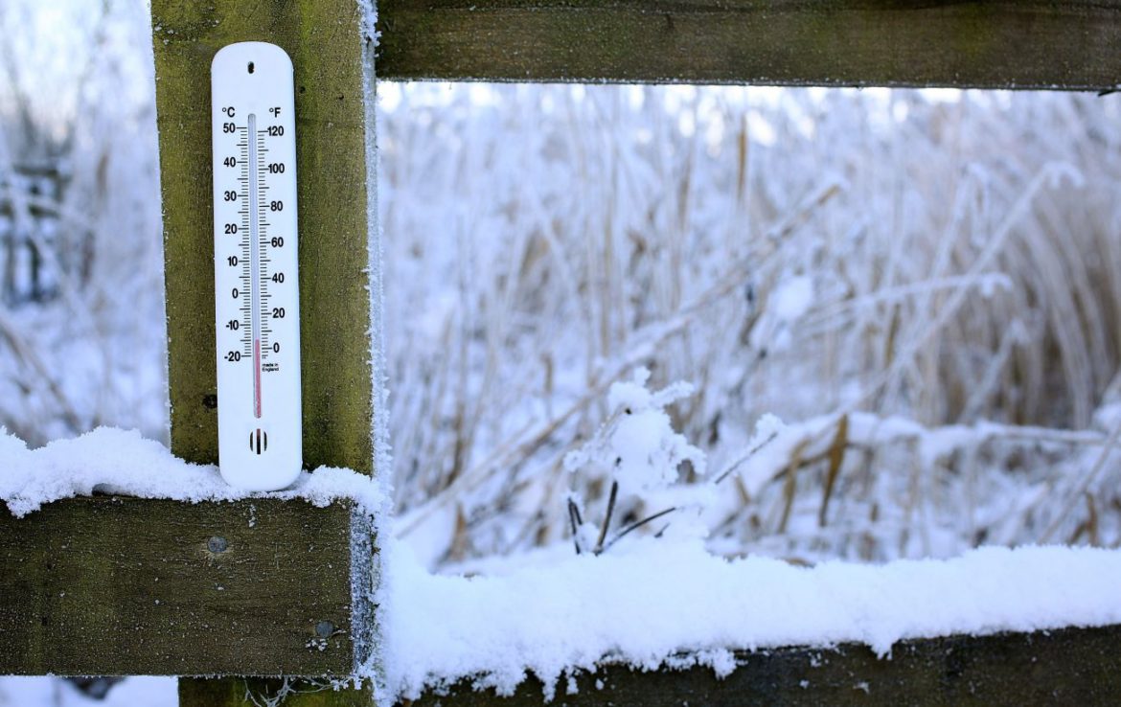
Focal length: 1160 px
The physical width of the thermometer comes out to 1.4 in.
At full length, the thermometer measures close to 8.0 in.
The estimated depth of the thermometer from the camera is 20.7 in.
